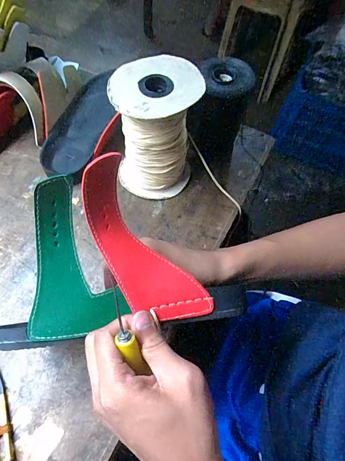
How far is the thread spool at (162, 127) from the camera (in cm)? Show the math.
Opposite edges: (158, 54), (158, 200)
Actual size: about 18.6 cm
Apparent size = 200 - 54 = 146 px
Focal length: about 290 px
Depth = focal length * actual size / apparent size = 290 * 18.6 / 146 = 36.9 cm
